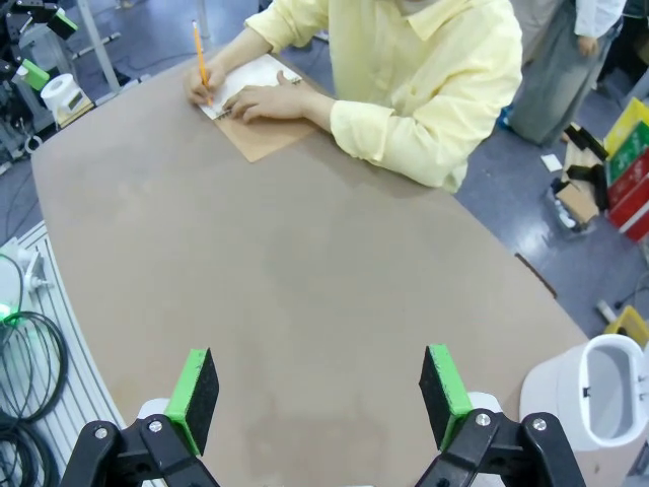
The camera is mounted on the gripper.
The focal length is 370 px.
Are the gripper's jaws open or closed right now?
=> The gripper is open, with a wide gap between its two jaws.
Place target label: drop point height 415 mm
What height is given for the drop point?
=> The drop point height is given as 415 mm.
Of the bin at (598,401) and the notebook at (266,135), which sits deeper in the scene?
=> the notebook
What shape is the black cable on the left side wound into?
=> The black cable is wound into a round coil.
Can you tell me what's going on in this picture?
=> A person in a yellow shirt is holding a pencil over paper at a large brown table, seen past two black and green gripper jaws in a workshop-like room.
